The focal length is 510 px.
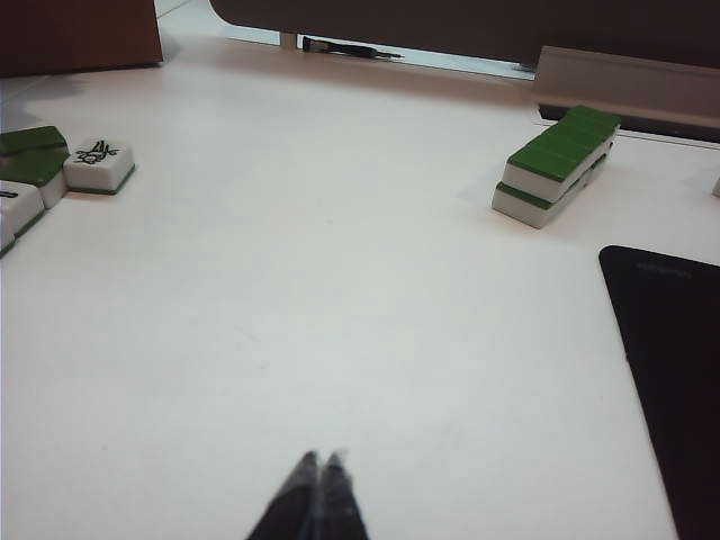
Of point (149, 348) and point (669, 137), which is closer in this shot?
point (149, 348)

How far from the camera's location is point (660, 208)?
439 millimetres

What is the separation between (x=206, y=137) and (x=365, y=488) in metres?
0.352

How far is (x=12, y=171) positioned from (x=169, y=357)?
0.193 metres

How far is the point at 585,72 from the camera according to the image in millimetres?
622

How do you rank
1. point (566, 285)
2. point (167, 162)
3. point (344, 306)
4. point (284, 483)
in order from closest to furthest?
1. point (284, 483)
2. point (344, 306)
3. point (566, 285)
4. point (167, 162)

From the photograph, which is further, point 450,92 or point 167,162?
point 450,92

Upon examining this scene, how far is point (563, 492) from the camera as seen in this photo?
0.223m

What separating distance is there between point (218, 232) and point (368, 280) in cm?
11.0

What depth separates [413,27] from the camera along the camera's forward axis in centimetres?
64.7

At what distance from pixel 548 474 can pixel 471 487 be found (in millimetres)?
37

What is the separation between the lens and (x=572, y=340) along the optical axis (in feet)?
0.981

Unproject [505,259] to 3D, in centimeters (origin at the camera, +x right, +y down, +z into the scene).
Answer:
(9.5, -0.8, 35.7)

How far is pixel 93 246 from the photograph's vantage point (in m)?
0.323

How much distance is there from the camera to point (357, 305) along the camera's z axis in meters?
0.305

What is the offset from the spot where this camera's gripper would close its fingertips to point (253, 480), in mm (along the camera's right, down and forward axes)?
(-39, 49, 119)

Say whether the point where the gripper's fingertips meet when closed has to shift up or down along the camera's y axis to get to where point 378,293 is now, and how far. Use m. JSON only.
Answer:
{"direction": "up", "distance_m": 0.025}

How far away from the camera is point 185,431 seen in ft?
0.749

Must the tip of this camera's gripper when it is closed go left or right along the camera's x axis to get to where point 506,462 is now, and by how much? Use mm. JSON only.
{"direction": "right", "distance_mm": 71}

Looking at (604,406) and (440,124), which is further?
(440,124)

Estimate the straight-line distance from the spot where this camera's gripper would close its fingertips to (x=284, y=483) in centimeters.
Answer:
13.2

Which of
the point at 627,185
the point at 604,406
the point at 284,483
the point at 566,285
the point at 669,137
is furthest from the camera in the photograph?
the point at 669,137

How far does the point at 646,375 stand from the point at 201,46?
0.631m

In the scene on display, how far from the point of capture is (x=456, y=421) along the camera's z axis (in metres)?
0.247

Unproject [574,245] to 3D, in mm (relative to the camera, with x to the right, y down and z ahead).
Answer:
(152, -19, 380)

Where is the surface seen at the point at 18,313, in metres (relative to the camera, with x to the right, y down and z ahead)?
(-0.187, 0.022, 0.273)

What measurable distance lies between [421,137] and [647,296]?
26.1 centimetres
